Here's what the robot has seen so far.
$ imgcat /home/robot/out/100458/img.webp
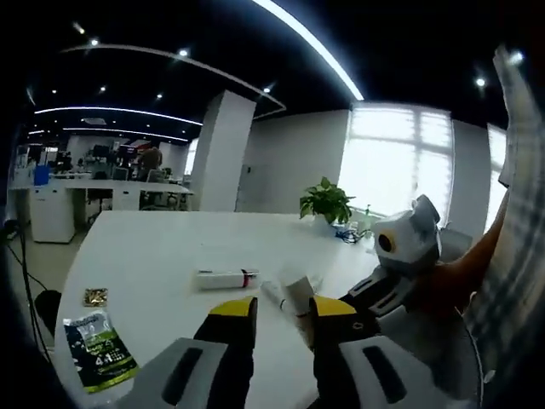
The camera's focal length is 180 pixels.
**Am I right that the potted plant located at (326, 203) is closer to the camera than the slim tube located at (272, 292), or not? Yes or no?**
No

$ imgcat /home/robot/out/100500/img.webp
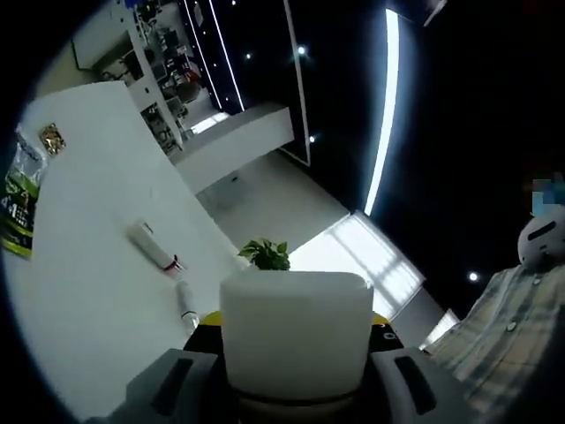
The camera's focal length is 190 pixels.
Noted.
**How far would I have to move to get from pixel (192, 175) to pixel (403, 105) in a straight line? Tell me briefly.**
Looks like 302.0 cm.

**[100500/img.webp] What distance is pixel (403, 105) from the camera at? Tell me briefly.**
About 143.4 cm from the camera.

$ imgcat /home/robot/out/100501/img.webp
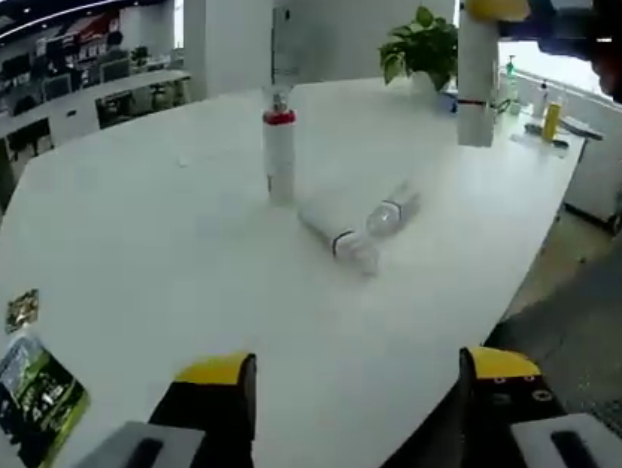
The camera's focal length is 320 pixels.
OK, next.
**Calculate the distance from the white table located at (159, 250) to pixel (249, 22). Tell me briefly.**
Straight line: 282.6 cm.

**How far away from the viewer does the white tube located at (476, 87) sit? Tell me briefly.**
It's roughly 18.1 cm from the lens.

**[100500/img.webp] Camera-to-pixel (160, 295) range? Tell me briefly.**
Roughly 26.5 cm.

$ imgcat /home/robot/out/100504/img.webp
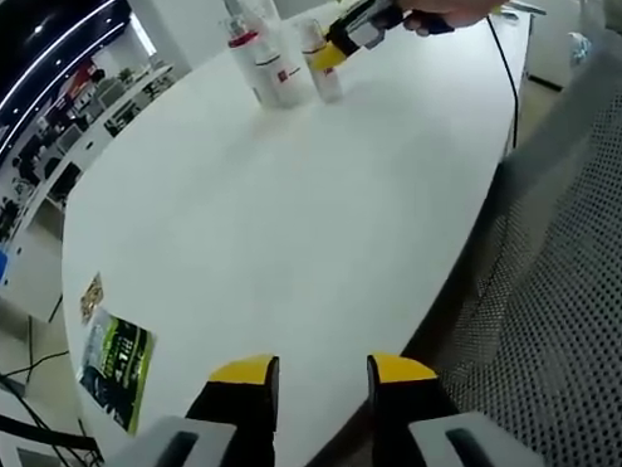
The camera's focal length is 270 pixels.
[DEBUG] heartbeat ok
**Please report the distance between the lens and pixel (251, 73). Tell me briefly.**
Estimated at 32.3 cm.

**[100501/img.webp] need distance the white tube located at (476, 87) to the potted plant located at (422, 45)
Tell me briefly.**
Close to 91.2 cm.

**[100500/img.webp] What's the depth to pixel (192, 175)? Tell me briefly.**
Roughly 254.7 cm from the viewpoint.

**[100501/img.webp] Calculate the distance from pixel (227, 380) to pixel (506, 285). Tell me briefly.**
Best guess: 31.8 cm.

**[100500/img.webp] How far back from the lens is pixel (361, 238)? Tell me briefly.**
Pixel (361, 238) sits about 281.1 cm away.

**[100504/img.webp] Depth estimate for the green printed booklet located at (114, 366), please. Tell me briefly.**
The camera is 20.6 cm from the green printed booklet located at (114, 366).

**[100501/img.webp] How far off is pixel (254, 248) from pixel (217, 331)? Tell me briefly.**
~12.1 cm

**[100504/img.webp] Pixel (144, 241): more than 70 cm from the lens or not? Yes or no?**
No

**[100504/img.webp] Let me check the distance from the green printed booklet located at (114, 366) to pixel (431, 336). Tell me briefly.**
Best guess: 31.3 cm.

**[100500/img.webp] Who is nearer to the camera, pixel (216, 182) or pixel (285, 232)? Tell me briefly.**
Pixel (285, 232) is nearer the lens.

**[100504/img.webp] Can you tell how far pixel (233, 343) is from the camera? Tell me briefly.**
It's roughly 18.8 cm from the lens.

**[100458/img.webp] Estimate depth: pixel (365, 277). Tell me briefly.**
Looks like 57.9 cm.

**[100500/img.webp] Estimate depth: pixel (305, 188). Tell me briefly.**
About 341.3 cm.

